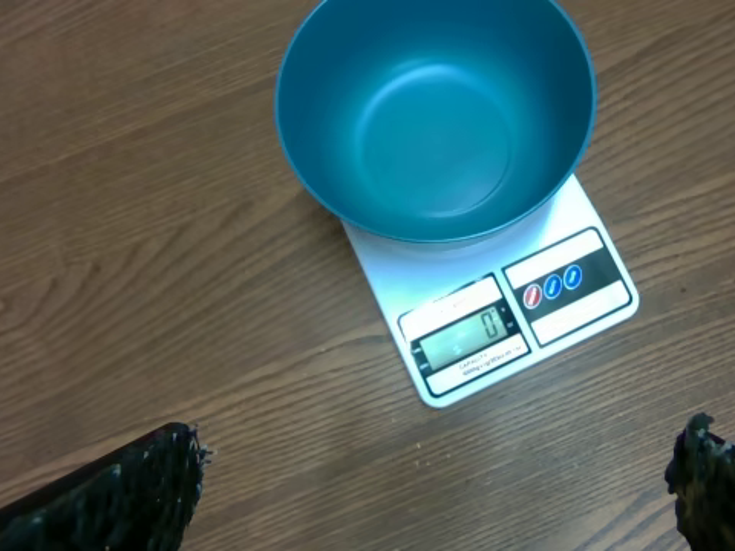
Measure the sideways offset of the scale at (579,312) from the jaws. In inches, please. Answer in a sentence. To line the gripper up with the scale at (579,312), it needs to move 3 in to the right.
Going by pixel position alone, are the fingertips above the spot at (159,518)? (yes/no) Yes.
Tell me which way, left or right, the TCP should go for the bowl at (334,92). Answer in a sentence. The bowl at (334,92) is positioned to the gripper's left.
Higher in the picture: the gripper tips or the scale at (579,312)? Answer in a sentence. The scale at (579,312) is higher in the picture.
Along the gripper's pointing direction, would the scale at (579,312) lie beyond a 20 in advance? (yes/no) No
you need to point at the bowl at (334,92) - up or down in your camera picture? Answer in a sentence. Per the wrist feed, pointing the jaws at the bowl at (334,92) needs a move up.
